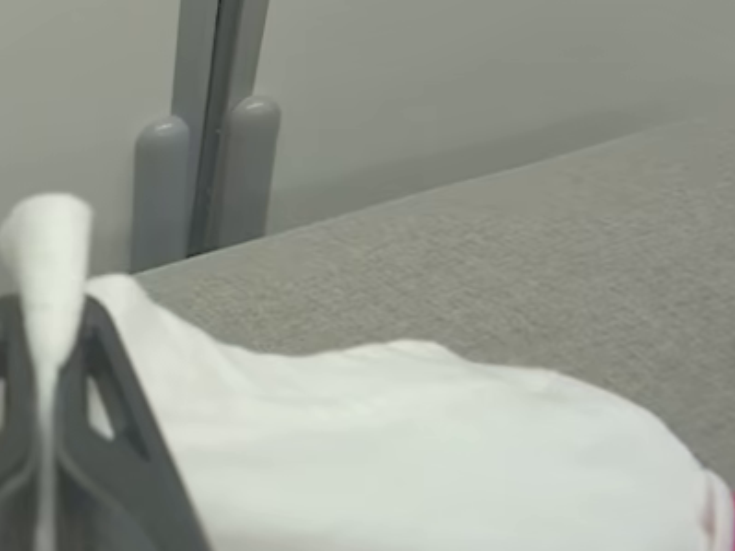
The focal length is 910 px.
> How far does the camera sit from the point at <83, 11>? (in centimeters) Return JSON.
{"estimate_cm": 48.7}
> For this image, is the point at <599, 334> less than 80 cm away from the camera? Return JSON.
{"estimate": true}
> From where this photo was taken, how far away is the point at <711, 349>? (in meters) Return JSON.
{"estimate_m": 0.347}
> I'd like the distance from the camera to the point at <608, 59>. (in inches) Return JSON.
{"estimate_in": 29.9}
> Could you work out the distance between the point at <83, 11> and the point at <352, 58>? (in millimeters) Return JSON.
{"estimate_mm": 199}
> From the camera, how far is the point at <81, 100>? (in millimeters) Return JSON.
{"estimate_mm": 523}
